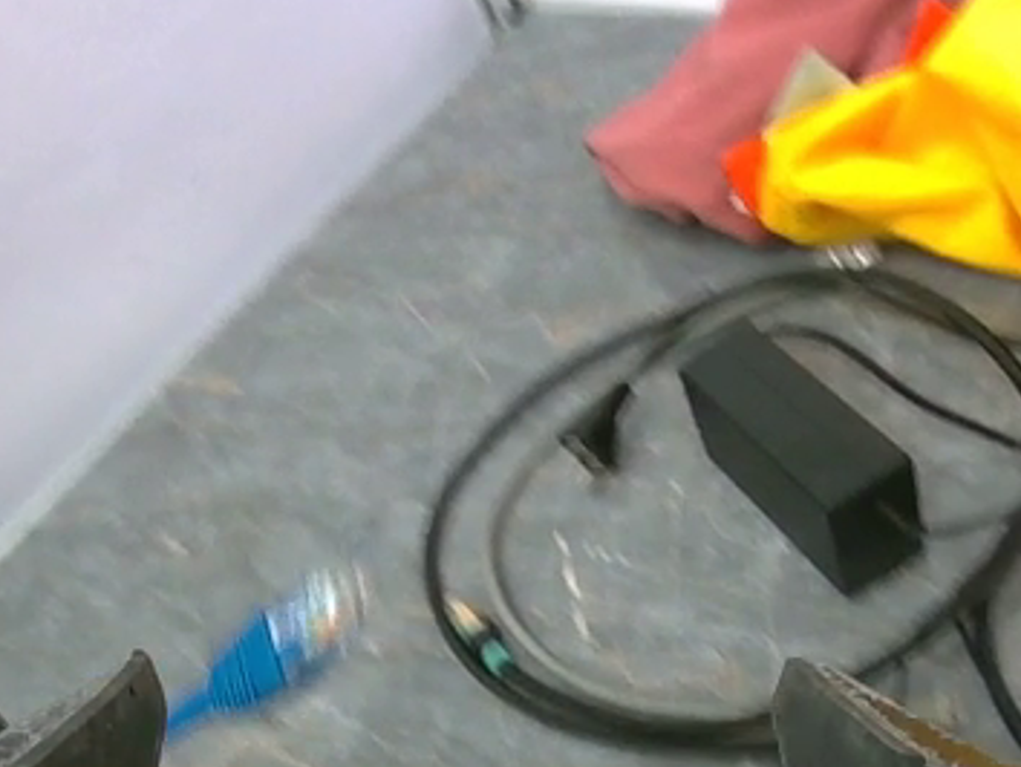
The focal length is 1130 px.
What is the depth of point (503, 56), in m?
0.812
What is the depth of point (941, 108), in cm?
47.0
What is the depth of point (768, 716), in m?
0.417
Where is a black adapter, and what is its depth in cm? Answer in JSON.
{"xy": [800, 454], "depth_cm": 40.9}
